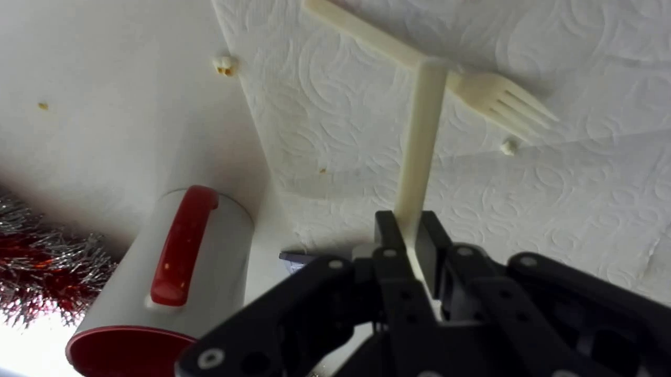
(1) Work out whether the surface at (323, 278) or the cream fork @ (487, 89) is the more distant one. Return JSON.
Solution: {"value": "cream fork @ (487, 89)"}
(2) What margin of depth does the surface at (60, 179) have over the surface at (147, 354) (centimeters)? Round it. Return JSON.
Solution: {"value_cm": 5}
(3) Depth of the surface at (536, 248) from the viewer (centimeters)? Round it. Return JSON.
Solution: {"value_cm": 32}
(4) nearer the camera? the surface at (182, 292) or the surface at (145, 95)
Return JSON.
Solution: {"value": "surface at (182, 292)"}
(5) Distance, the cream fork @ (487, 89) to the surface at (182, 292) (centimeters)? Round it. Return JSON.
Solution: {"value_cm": 20}
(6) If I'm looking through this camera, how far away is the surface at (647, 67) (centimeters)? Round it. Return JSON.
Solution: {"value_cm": 21}
